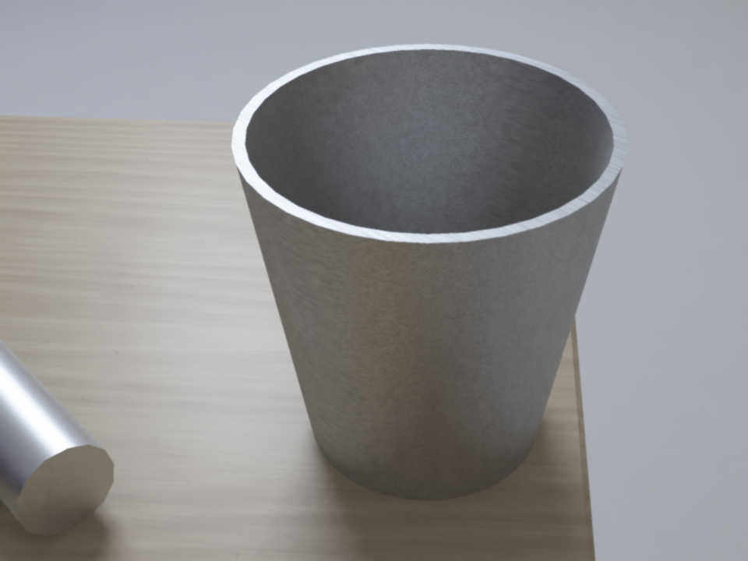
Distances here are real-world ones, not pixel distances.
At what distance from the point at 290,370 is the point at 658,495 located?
4.062 ft

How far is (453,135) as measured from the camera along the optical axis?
30.4 cm

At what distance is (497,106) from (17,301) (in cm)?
17.0

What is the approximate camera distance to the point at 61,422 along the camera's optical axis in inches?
11.04

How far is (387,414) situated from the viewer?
266mm

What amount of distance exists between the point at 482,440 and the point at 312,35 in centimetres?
243.2

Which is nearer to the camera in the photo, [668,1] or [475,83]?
[475,83]

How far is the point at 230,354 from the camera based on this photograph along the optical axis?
0.338 m

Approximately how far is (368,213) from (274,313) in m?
0.058

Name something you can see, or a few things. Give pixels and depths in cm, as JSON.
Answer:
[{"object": "cup", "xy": [421, 313], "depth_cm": 23.9}]

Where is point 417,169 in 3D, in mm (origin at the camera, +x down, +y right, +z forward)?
(-31, 12, 310)

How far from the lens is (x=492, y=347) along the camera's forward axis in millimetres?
250

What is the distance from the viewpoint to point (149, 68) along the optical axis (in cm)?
249.8

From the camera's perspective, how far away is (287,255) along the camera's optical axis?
245mm

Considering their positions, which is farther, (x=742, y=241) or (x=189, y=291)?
(x=742, y=241)

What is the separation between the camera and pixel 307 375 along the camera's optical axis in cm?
27.8

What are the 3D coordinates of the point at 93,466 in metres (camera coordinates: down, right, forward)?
(0.047, -0.070, 0.280)

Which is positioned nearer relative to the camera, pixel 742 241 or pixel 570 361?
pixel 570 361
